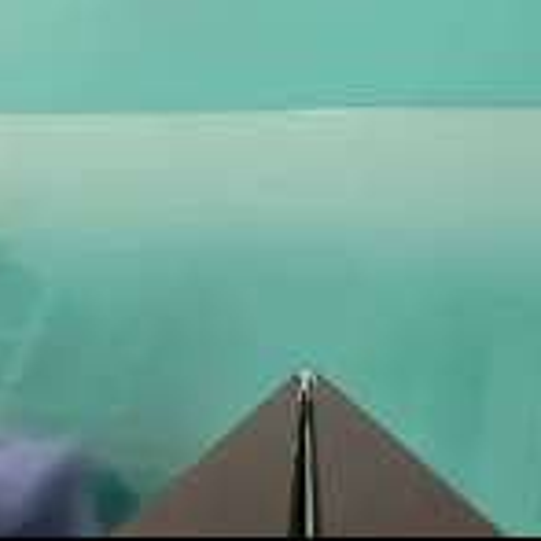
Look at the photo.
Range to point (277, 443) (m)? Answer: I'd say 0.133 m.
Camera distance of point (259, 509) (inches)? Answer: It's about 4.4 in away.
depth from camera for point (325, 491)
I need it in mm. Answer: It's 133 mm away.
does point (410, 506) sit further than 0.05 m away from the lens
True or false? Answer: true
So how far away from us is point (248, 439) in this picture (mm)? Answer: 134 mm or so.
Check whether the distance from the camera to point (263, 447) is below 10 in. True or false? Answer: true
